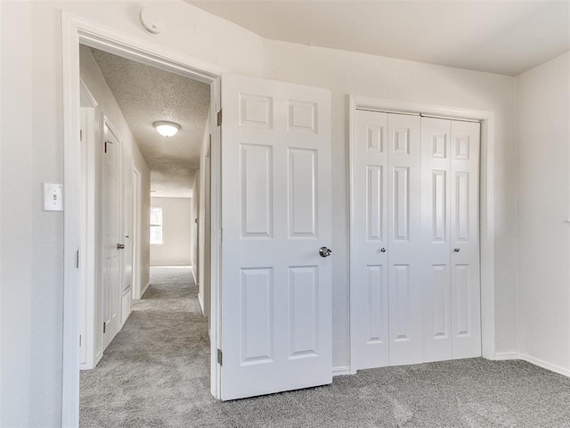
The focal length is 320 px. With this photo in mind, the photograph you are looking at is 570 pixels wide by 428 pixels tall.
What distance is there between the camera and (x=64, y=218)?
1450mm

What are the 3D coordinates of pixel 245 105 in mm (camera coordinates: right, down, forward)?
(-253, -689, 2016)

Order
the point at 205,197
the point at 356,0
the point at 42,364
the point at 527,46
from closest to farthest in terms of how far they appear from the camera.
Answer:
the point at 42,364, the point at 356,0, the point at 527,46, the point at 205,197

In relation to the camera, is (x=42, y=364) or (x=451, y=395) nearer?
(x=42, y=364)

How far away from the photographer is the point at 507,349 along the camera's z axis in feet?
8.76

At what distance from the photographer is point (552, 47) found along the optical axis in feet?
7.64

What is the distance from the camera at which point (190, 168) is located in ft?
21.8

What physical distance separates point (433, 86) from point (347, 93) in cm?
78

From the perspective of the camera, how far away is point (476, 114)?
2.66 m

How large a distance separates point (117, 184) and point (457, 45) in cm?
335

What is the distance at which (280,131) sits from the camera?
207 centimetres

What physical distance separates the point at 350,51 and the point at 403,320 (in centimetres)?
211

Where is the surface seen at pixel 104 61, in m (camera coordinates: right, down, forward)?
(-1.43, -1.21, 2.51)

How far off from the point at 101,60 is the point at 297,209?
197 centimetres

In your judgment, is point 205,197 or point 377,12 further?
point 205,197

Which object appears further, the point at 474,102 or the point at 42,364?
the point at 474,102

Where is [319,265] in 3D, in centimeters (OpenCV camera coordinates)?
(23, 35, 215)

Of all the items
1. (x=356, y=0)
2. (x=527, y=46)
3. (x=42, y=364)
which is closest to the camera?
(x=42, y=364)

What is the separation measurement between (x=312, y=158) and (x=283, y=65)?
714 millimetres

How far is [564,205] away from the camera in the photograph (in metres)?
2.40

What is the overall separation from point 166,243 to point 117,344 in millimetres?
8408

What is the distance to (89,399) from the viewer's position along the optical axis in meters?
1.98

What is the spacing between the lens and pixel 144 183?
587 centimetres
